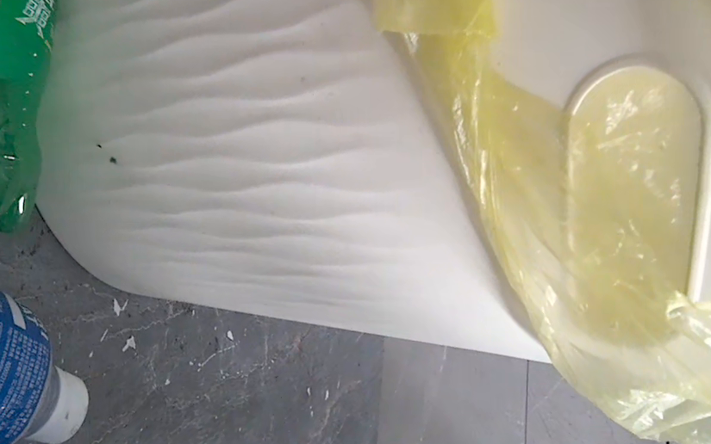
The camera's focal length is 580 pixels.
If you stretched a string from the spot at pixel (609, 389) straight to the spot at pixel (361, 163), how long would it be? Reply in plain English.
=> Looks like 0.097 m.
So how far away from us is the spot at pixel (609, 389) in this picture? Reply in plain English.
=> Looks like 0.179 m.
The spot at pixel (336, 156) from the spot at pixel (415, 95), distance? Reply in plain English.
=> Somewhere around 0.034 m.
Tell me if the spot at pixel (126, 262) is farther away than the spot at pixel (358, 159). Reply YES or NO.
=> YES
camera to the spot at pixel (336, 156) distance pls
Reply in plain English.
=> 0.194 m or so.
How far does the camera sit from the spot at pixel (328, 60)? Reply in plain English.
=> 0.186 m or so.
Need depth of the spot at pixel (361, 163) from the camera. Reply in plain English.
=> 0.191 m from the camera.
